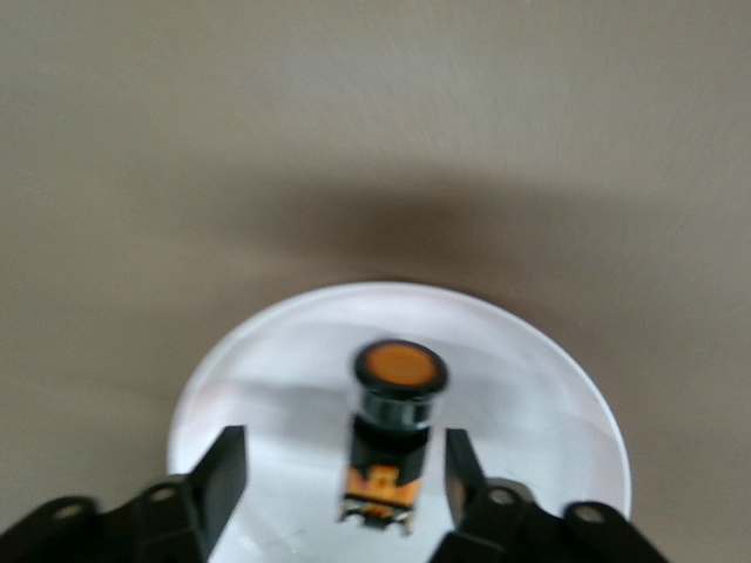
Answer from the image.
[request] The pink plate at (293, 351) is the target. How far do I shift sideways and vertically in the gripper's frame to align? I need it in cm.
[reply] You'd move 2.2cm left and 3.2cm up.
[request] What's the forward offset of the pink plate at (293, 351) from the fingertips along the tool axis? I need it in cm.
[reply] Around 1.6cm to go.
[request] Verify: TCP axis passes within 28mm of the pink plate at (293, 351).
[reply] No.
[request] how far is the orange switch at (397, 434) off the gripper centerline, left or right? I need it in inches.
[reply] 0.7in right.
